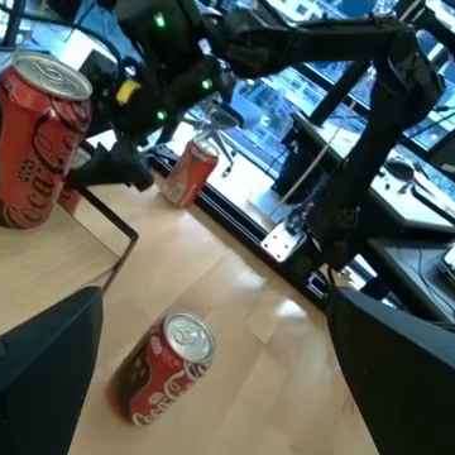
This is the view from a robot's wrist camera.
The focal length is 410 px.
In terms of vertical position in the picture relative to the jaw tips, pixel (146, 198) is further up.
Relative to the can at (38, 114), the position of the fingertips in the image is lower.
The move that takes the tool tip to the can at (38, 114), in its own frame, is 3.8 inches left, 1.5 inches up and 6.8 inches forward.
